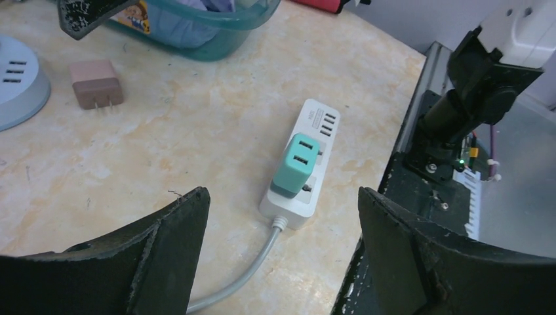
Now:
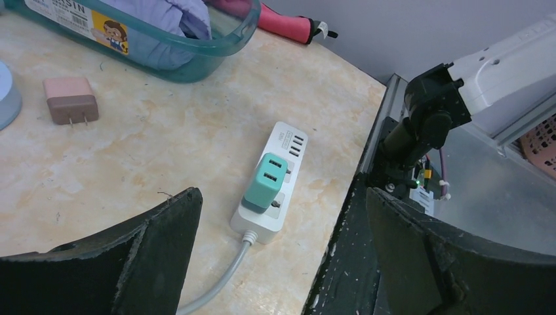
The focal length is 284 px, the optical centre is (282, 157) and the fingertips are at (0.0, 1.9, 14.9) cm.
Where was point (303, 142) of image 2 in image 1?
[335, 121]
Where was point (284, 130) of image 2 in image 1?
[315, 108]
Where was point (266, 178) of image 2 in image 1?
[296, 161]
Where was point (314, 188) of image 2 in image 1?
[347, 169]
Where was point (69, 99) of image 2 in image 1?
[93, 83]
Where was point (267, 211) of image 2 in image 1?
[298, 196]
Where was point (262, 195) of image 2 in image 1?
[292, 180]
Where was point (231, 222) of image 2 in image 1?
[260, 207]
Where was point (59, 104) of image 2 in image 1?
[84, 88]
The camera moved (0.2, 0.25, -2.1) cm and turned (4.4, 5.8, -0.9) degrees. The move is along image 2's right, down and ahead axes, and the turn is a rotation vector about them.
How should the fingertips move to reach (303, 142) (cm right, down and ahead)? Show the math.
Match in image 1: (335, 121)
Lens distortion: small
Without the rotation = (335, 121) rotated by (-4.4, -5.8, 0.9) degrees = (306, 144)
Shift in x = 306 - 303 = 3 px, too small to triangulate
Estimated depth: about 37.4 cm
Right of the camera = (x - centre x) * depth / focal length = (303 - 282) * 37.4 / 284 = 2.8 cm
Down from the camera = (y - centre y) * depth / focal length = (142 - 157) * 37.4 / 284 = -2.0 cm
Offset = (right, down, depth) - fingertips = (2.8, -2.0, 37.4) - (0.0, 1.9, 14.9) = (2.8, -3.9, 22.5) cm
Between the fingers? no
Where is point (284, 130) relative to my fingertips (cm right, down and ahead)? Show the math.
Match in image 1: (315, 108)
Lens distortion: small
Without the rotation = (315, 108) rotated by (-4.4, -5.8, 0.9) degrees = (286, 131)
Shift in x = 286 - 284 = 2 px, too small to triangulate
Estimated depth: about 37.5 cm
Right of the camera = (x - centre x) * depth / focal length = (284 - 282) * 37.5 / 284 = 0.3 cm
Down from the camera = (y - centre y) * depth / focal length = (130 - 157) * 37.5 / 284 = -3.6 cm
Offset = (right, down, depth) - fingertips = (0.3, -3.6, 37.5) - (0.0, 1.9, 14.9) = (0.3, -5.5, 22.6) cm
Between the fingers? no
